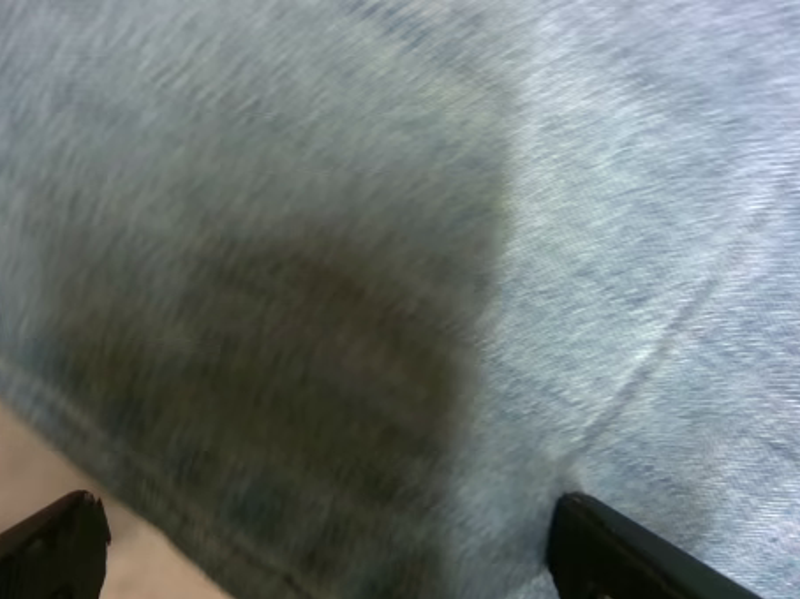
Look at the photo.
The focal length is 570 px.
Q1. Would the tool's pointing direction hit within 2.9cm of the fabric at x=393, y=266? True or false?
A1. false

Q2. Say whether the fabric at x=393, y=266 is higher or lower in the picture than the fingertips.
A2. higher

